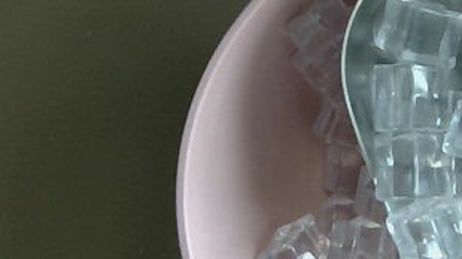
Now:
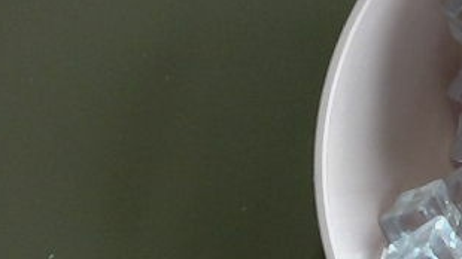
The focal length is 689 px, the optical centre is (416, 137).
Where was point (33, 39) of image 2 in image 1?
out of view
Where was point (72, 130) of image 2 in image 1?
out of view
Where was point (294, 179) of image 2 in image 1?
hidden
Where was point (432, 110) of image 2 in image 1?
[300, 148]
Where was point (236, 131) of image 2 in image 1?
[125, 180]
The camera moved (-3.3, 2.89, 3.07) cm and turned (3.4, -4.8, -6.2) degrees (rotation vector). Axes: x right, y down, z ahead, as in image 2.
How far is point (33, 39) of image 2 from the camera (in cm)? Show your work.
Same point in image 1: out of view, so can't triangulate
Depth ≈ 30.7 cm
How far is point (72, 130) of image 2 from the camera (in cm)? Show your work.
Same point in image 1: out of view, so can't triangulate
Depth ≈ 30.5 cm
